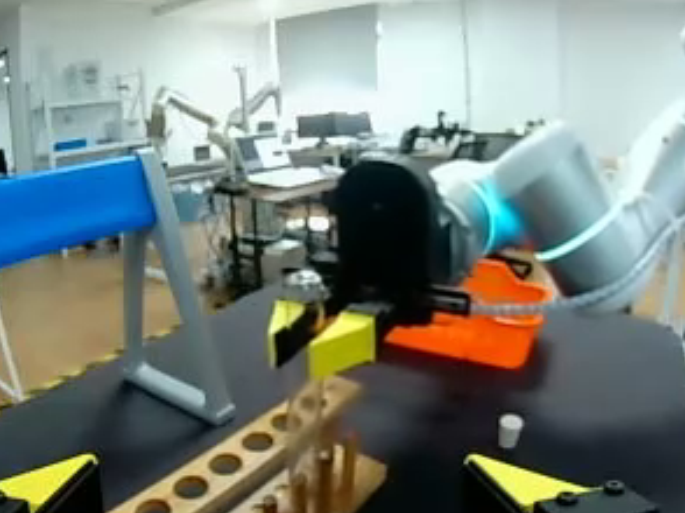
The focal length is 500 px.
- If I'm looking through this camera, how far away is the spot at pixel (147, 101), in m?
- ~4.99m
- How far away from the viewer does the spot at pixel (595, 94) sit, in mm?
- ~4474mm
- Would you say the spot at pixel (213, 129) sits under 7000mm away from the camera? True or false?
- True
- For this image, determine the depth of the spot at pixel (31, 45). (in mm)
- ~3835mm
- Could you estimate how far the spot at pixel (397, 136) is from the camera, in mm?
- ~5775mm
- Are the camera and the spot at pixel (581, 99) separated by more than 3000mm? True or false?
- True
